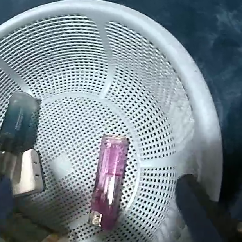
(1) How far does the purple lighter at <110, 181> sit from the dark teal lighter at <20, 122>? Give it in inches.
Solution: 4.0 in
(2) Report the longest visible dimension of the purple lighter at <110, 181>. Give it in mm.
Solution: 77 mm
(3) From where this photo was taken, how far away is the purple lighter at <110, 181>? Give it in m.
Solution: 0.190 m
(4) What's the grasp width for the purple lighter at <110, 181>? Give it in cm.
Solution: 2.3 cm
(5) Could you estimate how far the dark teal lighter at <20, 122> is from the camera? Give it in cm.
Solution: 22.4 cm
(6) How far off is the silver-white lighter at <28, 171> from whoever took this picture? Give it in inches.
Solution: 8.4 in
